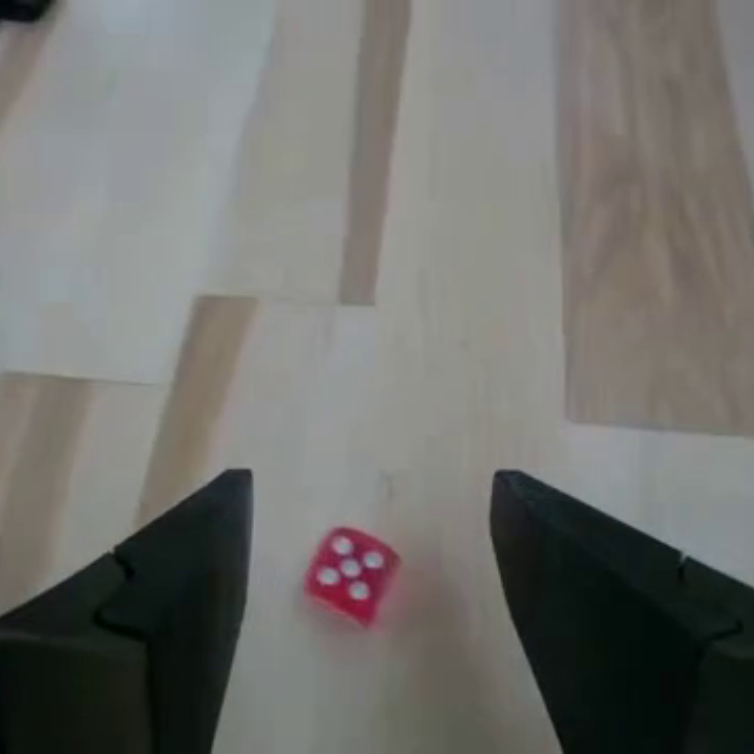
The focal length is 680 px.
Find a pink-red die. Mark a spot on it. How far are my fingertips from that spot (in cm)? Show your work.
Where the fingertips would meet: pixel (375, 496), depth ~ 10.9 cm
Pink-red die: pixel (352, 568), depth ~ 13.3 cm
Ahead = object depth - fingertip depth = 13.3 - 10.9 = 2.4 cm
Right of the fingertips ~ -0.2 cm
Down from the fingertips ~ 1.8 cm
Total distance = sqrt(ahead**2 + right**2 + down**2) = sqrt(2.4**2 + (-0.2)**2 + 1.8**2) = 3.0 cm
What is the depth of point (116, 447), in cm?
15.3
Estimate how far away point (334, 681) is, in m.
0.125
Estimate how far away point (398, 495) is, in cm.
14.0
